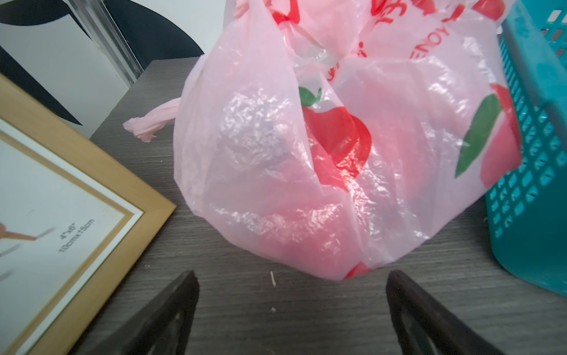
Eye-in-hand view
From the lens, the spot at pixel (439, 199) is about 0.097 meters away.
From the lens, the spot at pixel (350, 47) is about 0.115 meters away.
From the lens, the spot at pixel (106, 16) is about 0.342 meters away.
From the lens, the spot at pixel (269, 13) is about 0.106 meters away.
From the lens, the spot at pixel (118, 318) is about 0.136 meters away.
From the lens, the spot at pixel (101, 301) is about 0.135 meters away.
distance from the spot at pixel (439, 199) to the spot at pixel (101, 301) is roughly 0.217 meters
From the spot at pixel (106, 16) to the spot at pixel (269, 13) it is 0.421 meters.
